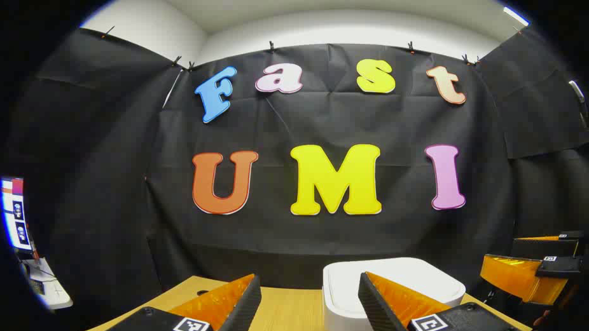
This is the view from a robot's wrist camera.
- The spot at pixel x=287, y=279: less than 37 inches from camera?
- yes
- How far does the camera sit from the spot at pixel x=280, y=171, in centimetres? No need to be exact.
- 72 centimetres
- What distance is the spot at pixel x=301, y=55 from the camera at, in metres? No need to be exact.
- 0.90 metres
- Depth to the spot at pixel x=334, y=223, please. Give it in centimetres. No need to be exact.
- 64 centimetres
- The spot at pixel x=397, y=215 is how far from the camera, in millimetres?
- 614 millimetres
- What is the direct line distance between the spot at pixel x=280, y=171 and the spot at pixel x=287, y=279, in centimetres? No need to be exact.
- 44 centimetres
